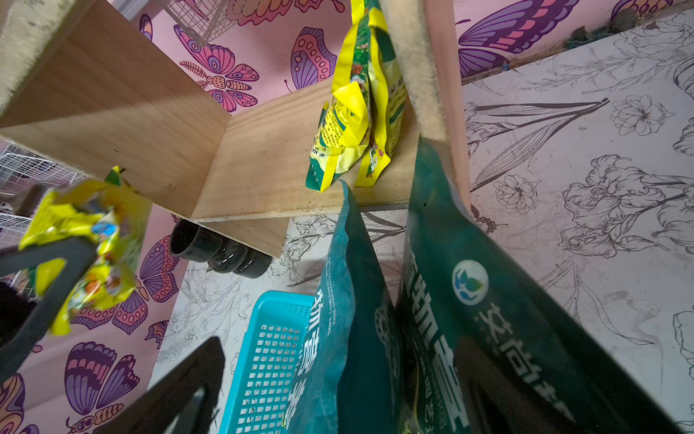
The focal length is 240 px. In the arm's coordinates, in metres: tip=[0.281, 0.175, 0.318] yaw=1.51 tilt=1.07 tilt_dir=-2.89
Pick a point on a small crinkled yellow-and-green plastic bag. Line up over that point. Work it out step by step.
Small crinkled yellow-and-green plastic bag: at (114, 279)
Spot straight below the gripper: (394, 356)
Gap right in the picture ≈ -0.158 m
Gap up in the picture ≈ 0.039 m
Picture right, in the arm's axes = (cos(yaw), sin(yaw)) = (cos(1.51), sin(1.51)) = (0.061, 0.998)
Picture up, in the arm's axes = (-sin(yaw), cos(yaw)) = (-0.998, 0.061)
Move = gap right × picture right + gap up × picture up = -0.158 × (0.061, 0.998) + 0.039 × (-0.998, 0.061) = (-0.049, -0.155) m
Goal = tip + move = (0.281, 0.175) + (-0.049, -0.155) = (0.232, 0.020) m
Distance to move = √((-0.049)² + (-0.155)²) = 0.163 m
Lined up before moving (within 0.02 m)? 0.163 ≥ 0.02, so no
